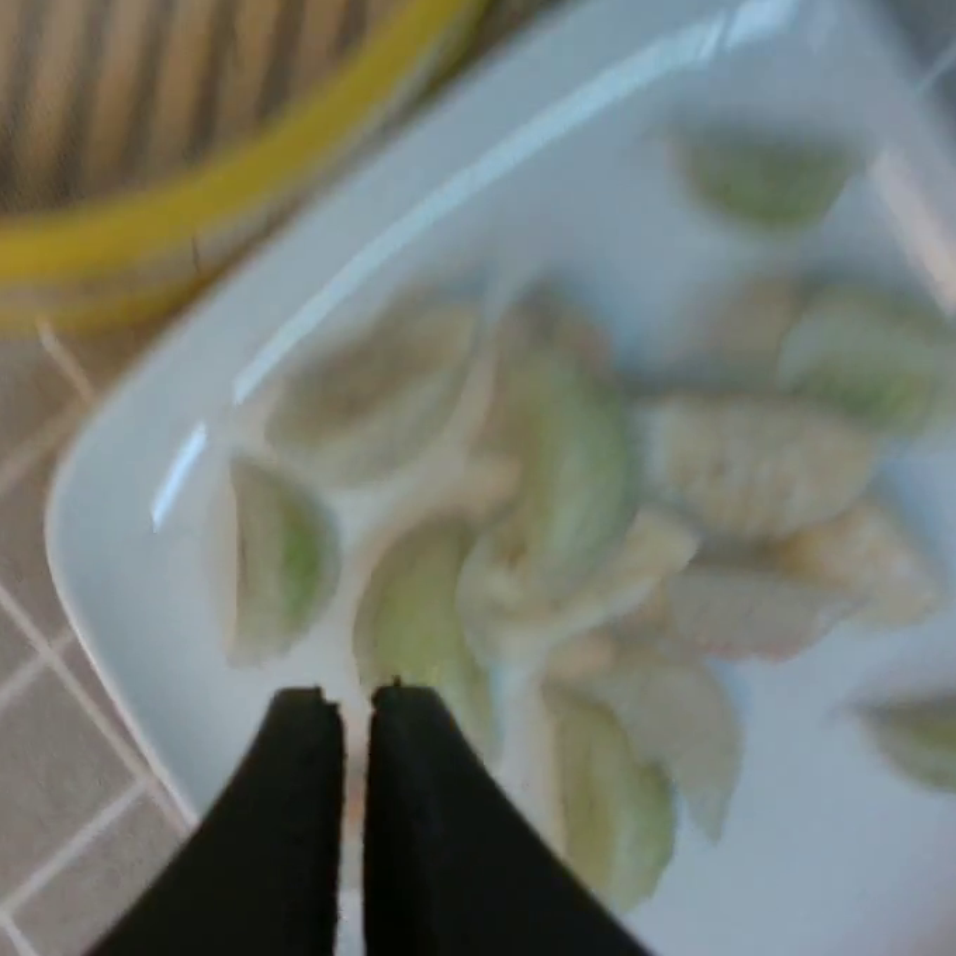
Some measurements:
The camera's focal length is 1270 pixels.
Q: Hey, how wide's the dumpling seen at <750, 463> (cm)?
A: 3.6
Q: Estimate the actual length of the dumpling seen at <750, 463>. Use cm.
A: 5.2
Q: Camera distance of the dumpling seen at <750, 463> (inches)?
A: 11.8
